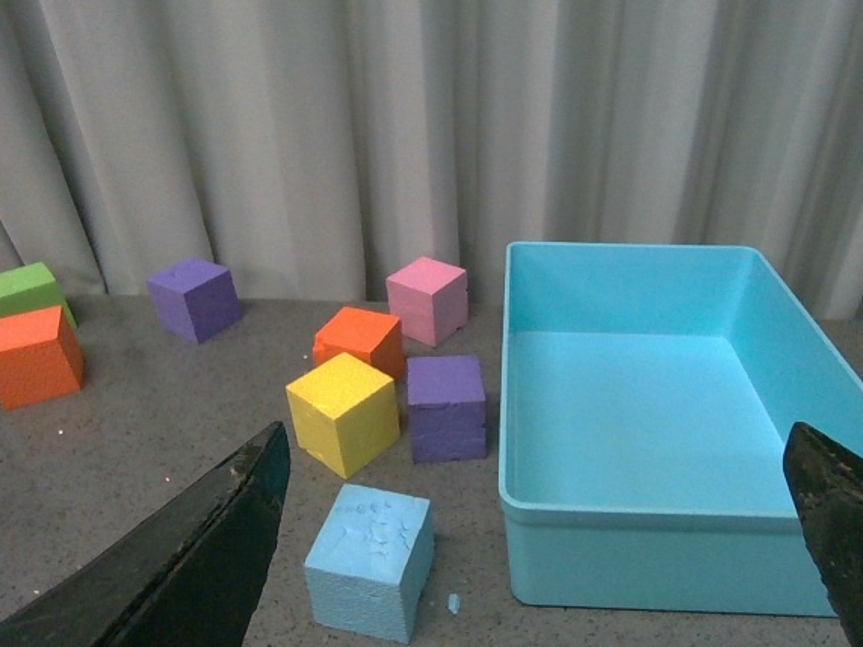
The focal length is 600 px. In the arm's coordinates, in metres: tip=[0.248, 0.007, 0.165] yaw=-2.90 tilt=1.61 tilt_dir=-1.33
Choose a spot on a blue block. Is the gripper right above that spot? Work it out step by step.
Blue block: pixel (369, 561)
Spot straight below the gripper: below the image
Gap right in the image ~ -0.075 m
Gap up in the image ~ 0.152 m
Image right, in the arm's axes = (cos(yaw), sin(yaw)) = (cos(-2.90), sin(-2.90)) = (-0.971, -0.239)
Image up, in the arm's axes = (-sin(yaw), cos(yaw)) = (0.239, -0.971)
Move = gap right * image right + gap up * image up = -0.075 * (-0.971, -0.239) + 0.152 * (0.239, -0.971) = (0.109, -0.130) m
Goal = tip + move = (0.248, 0.007) + (0.109, -0.130) = (0.357, -0.123) m
Distance to move = sqrt(0.109**2 + (-0.130)**2) = 0.170 m
Lined up (within 0.02 m)? 0.170 >= 0.02, so no
